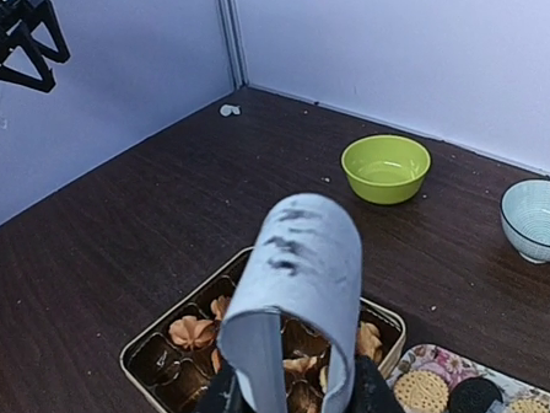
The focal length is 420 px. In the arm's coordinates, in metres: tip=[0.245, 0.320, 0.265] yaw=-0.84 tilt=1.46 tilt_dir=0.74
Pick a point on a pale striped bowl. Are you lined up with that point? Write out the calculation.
Pale striped bowl: pixel (549, 221)
Where the gripper would land if it went straight down: (299, 373)
Error right in the image ≈ 0.268 m
Error up in the image ≈ 0.265 m
Image right, in the arm's axes = (cos(yaw), sin(yaw)) = (cos(-0.84), sin(-0.84)) = (0.667, -0.745)
Image up, in the arm's axes = (-sin(yaw), cos(yaw)) = (0.745, 0.667)
Move = error right × image right + error up × image up = 0.268 × (0.667, -0.745) + 0.265 × (0.745, 0.667) = (0.376, -0.023) m
Goal = tip + move = (0.245, 0.320) + (0.376, -0.023) = (0.621, 0.297) m
Length of the move = √(0.376² + (-0.023)²) = 0.377 m
Lined up (within 0.02 m)? 0.377 ≥ 0.02, so no
